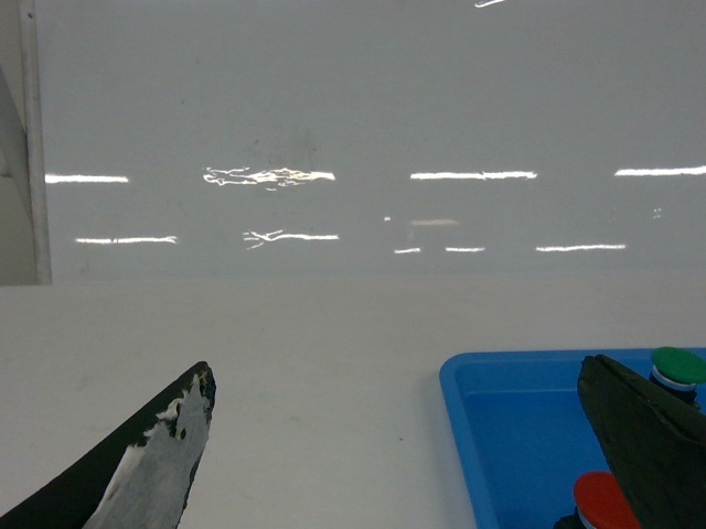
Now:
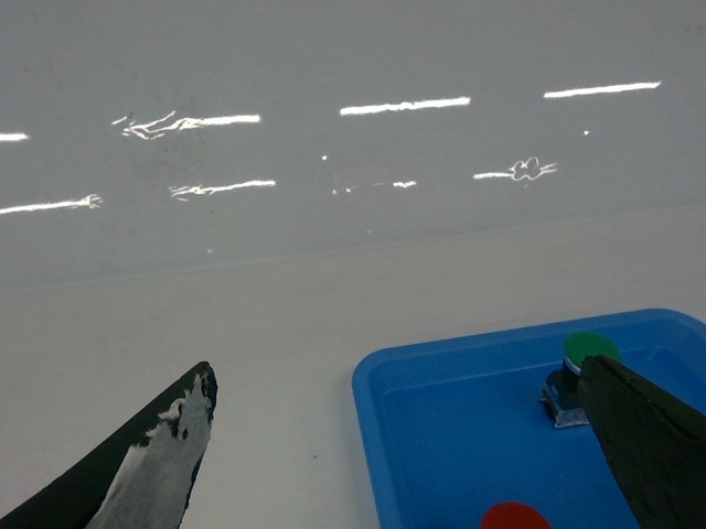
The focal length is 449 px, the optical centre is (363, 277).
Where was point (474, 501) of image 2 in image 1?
[557, 495]
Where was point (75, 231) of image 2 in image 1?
[195, 239]
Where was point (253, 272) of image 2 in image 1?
[341, 288]
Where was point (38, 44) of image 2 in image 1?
[195, 86]
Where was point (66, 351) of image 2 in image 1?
[181, 335]
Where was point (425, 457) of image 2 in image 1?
[507, 452]
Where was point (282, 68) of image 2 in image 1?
[386, 113]
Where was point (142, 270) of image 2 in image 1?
[244, 278]
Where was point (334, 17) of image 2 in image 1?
[435, 72]
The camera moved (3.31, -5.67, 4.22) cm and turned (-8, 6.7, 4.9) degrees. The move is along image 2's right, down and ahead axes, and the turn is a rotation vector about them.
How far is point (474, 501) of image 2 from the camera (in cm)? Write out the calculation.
Same point in image 1: (557, 495)
Lens distortion: small
Without the rotation = (557, 495) rotated by (8, -6.7, -4.9) degrees = (503, 401)
Parallax in y = 401 - 501 = -100 px
Pixels from centre = 401 - 277 = 124 px
Depth = (focal length * move down - pixels from centre * move ahead) / parallax = (449 * (-5.67) - 124 * 4.22) / (-100) = (-2545.83 - 523.28) / (-100) = -3069.11 / (-100) = 30.7 cm
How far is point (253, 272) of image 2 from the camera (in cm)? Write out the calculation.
Same point in image 1: (341, 288)
Lens distortion: small
Without the rotation = (341, 288) rotated by (8, -6.7, -4.9) degrees = (286, 229)
Parallax in y = 229 - 272 = -43 px
Pixels from centre = 229 - 277 = -48 px
Depth = (focal length * move down - pixels from centre * move ahead) / parallax = (449 * (-5.67) - (-48) * 4.22) / (-43) = (-2545.83 - (-202.56)) / (-43) = -2343.27 / (-43) = 54.5 cm
